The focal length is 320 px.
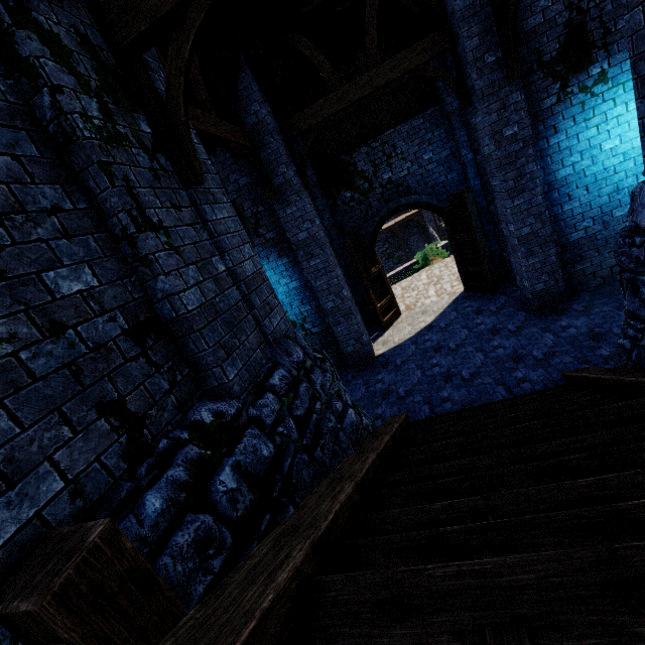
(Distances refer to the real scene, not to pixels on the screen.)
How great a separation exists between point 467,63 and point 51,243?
8.56 metres

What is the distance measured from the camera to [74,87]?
2.45 m

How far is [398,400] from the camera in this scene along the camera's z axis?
296 inches

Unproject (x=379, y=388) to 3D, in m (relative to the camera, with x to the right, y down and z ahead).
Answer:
(1.47, 1.70, 8.32)

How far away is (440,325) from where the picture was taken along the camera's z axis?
10.1 metres

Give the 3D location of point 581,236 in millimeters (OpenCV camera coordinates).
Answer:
(6319, -2106, 7883)

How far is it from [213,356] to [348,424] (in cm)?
227

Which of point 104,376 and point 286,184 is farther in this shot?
point 286,184

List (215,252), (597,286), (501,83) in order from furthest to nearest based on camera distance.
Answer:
1. (597,286)
2. (501,83)
3. (215,252)

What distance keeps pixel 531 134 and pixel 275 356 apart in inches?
299

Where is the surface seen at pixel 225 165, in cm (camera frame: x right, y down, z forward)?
(-261, -420, 865)

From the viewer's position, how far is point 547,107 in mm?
7086

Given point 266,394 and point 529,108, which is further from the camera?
point 529,108

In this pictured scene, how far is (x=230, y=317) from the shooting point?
3350mm

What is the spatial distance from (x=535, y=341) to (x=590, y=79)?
5.64 meters

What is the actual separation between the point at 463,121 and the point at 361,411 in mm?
9258

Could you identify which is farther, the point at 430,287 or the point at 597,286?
the point at 430,287

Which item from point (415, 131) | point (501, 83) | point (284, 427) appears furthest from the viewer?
point (415, 131)

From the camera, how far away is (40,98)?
2.34m

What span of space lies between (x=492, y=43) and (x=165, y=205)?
7.69 m

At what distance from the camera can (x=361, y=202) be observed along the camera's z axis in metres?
11.2

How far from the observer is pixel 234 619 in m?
1.20

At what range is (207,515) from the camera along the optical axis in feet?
6.85
